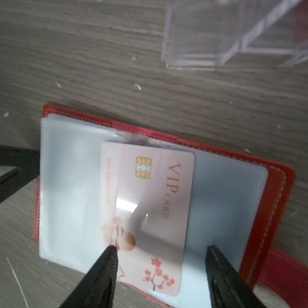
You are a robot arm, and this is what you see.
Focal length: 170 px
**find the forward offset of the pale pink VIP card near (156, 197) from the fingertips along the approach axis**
about 0.015 metres

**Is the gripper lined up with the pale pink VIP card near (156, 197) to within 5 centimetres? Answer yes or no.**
yes

